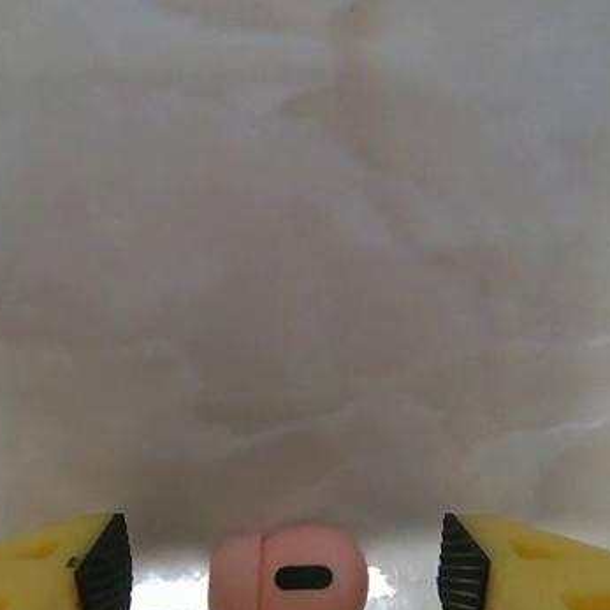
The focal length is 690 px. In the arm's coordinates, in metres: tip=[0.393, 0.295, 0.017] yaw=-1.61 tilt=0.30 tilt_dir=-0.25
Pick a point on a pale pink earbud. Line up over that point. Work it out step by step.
Pale pink earbud: at (296, 582)
Spot straight below the gripper: (288, 548)
Gap right in the picture ≈ 0.000 m
Gap up in the picture ≈ -0.002 m
Picture right, in the arm's axes = (cos(yaw), sin(yaw)) = (cos(-1.61), sin(-1.61)) = (-0.039, -0.999)
Picture up, in the arm's axes = (-sin(yaw), cos(yaw)) = (0.999, -0.039)
Move = gap right * picture right + gap up * picture up = 0.000 * (-0.039, -0.999) + (-0.002) * (0.999, -0.039) = (-0.002, 0.000) m
Target = tip + move = (0.393, 0.295) + (-0.002, 0.000) = (0.391, 0.295) m
Distance to move = sqrt((-0.002)^2 + 0.000^2) = 0.002 m
Lined up before moving (within 0.02 m)? 0.002 < 0.02, so yes
